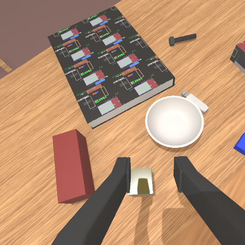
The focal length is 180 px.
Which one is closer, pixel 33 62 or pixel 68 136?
pixel 68 136

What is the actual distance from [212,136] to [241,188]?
0.08 meters

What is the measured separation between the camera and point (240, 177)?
245mm

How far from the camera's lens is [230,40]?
347 millimetres

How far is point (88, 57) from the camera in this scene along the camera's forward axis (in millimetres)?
363

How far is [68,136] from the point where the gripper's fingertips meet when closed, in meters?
0.16

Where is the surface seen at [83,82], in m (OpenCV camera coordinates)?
(-0.069, -0.072, 0.338)

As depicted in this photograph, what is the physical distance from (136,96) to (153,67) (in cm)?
6.7

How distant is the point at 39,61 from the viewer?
16.52 inches

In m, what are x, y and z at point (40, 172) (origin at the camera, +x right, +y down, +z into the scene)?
(-0.131, 0.081, 0.306)

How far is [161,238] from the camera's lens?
0.23 metres

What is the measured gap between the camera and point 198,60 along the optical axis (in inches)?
13.43

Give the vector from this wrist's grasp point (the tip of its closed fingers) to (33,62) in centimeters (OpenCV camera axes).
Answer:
(-22.3, -17.3, 26.7)

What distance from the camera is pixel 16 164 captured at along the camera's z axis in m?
0.32

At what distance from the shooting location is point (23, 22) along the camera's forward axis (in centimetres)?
162.2

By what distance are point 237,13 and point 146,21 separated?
195mm

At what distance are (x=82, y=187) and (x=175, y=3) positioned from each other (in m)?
0.44

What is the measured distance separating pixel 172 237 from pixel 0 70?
161.3 centimetres

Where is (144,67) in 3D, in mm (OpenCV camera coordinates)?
(40, -100, 328)

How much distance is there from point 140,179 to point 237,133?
0.17m

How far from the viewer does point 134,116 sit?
1.040 feet

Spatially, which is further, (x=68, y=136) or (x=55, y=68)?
(x=55, y=68)
